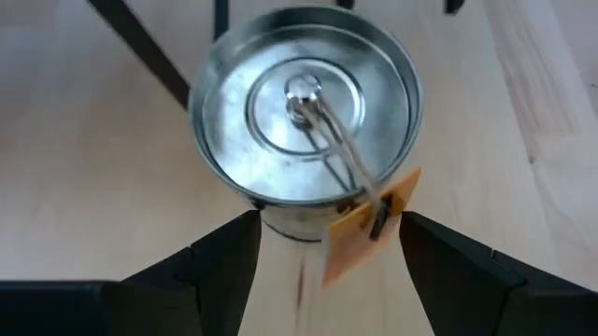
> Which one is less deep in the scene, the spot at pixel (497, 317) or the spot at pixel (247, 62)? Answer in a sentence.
In this photo, of the spot at pixel (497, 317) and the spot at pixel (247, 62), the one closer to the camera is the spot at pixel (497, 317).
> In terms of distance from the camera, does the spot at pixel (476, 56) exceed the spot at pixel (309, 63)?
yes
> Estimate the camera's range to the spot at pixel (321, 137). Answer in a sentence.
Relative to the camera, the spot at pixel (321, 137) sits at a depth of 0.091 meters.
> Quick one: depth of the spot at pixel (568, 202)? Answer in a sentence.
Looking through the camera, the spot at pixel (568, 202) is about 0.173 meters away.
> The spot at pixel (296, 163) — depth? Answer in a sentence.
From the viewpoint of this photo, the spot at pixel (296, 163) is 0.089 meters away.
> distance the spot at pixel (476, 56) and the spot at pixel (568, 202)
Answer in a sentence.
A string stretched from the spot at pixel (476, 56) to the spot at pixel (568, 202) would measure 0.109 meters.
